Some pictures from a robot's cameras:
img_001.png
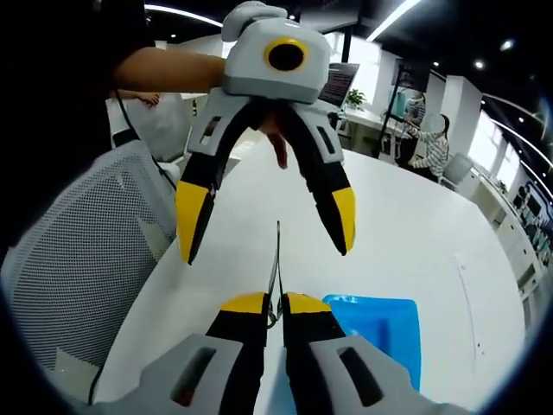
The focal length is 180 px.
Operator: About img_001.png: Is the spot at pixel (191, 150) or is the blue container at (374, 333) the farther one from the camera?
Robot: The blue container at (374, 333).
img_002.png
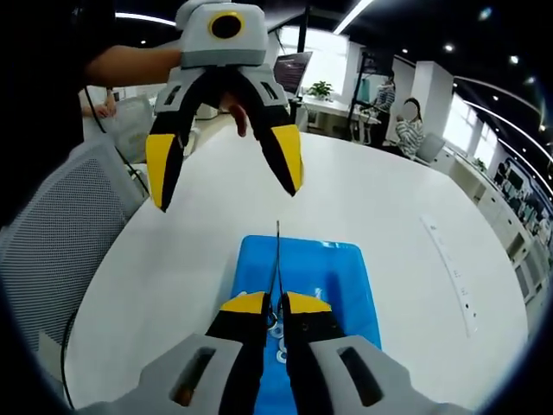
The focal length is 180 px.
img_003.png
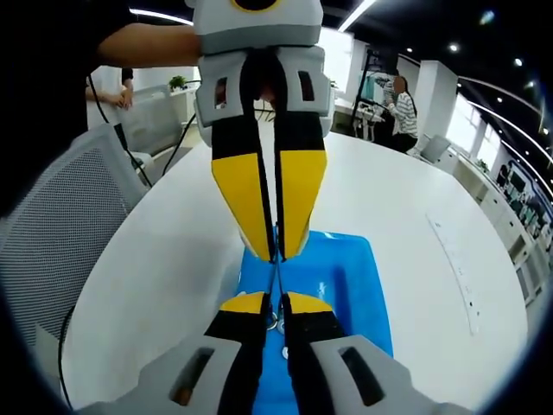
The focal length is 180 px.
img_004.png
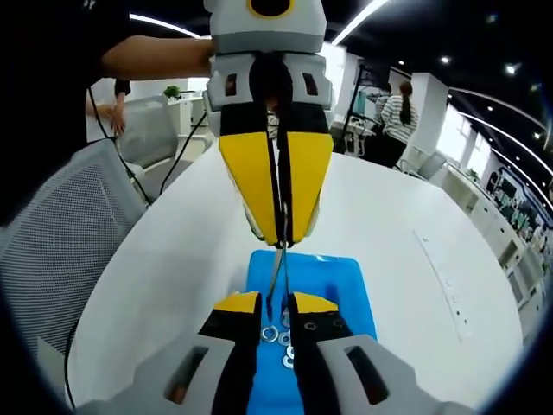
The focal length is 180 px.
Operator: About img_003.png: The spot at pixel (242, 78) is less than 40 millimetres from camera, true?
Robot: No.
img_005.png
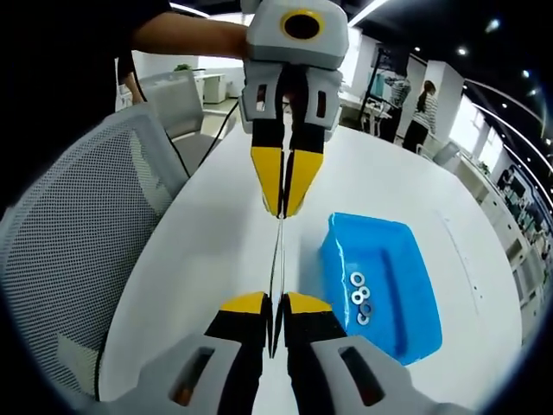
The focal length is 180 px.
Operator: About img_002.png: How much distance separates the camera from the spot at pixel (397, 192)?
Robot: 396 millimetres.
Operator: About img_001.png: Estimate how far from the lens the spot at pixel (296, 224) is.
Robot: 303 millimetres.
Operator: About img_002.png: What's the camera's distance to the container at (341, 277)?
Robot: 191 millimetres.
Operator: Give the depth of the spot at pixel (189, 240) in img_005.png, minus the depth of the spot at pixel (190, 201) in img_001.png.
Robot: 100 millimetres.
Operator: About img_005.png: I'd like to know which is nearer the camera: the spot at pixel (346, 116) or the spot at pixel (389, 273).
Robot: The spot at pixel (389, 273).
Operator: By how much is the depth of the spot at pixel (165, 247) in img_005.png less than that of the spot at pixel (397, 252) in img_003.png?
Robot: 42 millimetres.
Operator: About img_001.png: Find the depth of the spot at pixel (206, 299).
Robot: 189 millimetres.
